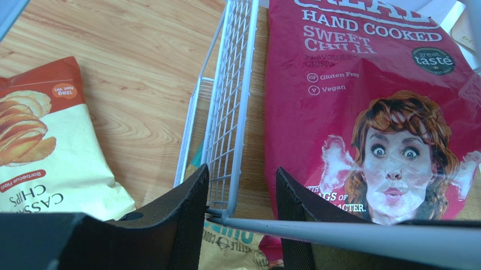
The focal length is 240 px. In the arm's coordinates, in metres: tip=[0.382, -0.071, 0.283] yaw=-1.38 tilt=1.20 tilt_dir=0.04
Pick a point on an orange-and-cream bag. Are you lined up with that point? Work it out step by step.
Orange-and-cream bag: at (40, 152)
Going straight down, the gripper lands at: (184, 194)
Error right in the picture ≈ -0.177 m
Error up in the picture ≈ 0.037 m
Picture right, in the arm's axes = (cos(yaw), sin(yaw)) = (cos(-1.38), sin(-1.38)) = (0.190, -0.982)
Picture up, in the arm's axes = (-sin(yaw), cos(yaw)) = (0.982, 0.190)
Move = error right · picture right + error up · picture up = -0.177 · (0.190, -0.982) + 0.037 · (0.982, 0.190) = (0.003, 0.181) m
Goal = tip + move = (0.382, -0.071) + (0.003, 0.181) = (0.385, 0.110) m
Length of the move = √(0.003² + 0.181²) = 0.181 m
Lined up (within 0.02 m)? 0.181 ≥ 0.02, so no
